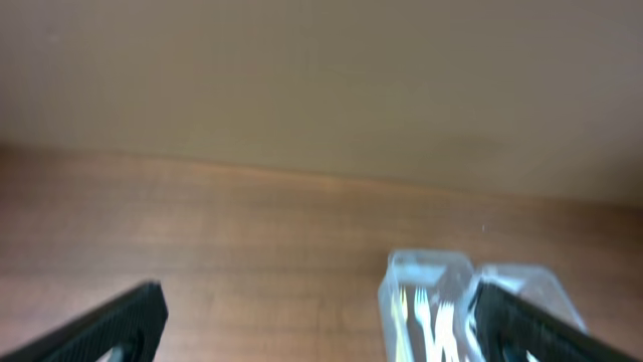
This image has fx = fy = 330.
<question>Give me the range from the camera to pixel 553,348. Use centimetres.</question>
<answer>6.4</answer>
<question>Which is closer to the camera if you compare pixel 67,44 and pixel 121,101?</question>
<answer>pixel 67,44</answer>
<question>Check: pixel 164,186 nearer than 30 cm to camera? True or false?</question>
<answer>false</answer>
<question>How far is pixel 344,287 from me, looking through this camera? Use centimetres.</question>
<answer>53.8</answer>
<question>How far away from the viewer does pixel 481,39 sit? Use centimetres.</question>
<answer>49.3</answer>
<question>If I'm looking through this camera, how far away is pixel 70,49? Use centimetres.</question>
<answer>49.9</answer>
